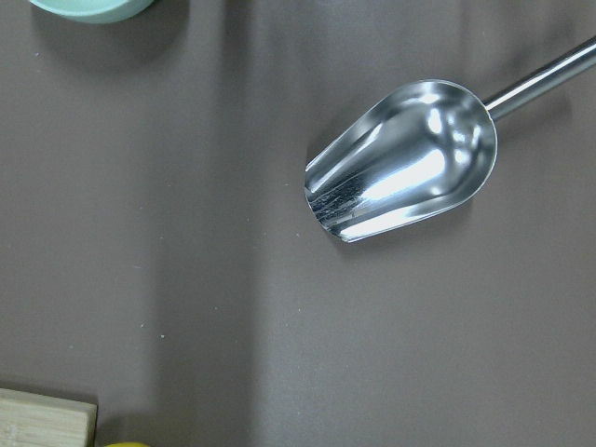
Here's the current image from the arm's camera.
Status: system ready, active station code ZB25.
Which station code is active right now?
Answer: The active station code is ZB25.
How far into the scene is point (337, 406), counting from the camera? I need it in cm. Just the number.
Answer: 36.3
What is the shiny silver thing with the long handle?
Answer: A metal scoop.
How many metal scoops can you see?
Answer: There is one metal scoop.
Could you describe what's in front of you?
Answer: A shiny metal scoop lies on a plain grey-brown surface, with its handle running out of view at the right. Parts of other things show at the edges: something pale green at the top left, a light-coloured block-like piece at the bottom left, and a bit of something yellow beside it.
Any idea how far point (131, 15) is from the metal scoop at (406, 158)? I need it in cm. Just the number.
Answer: 24.3
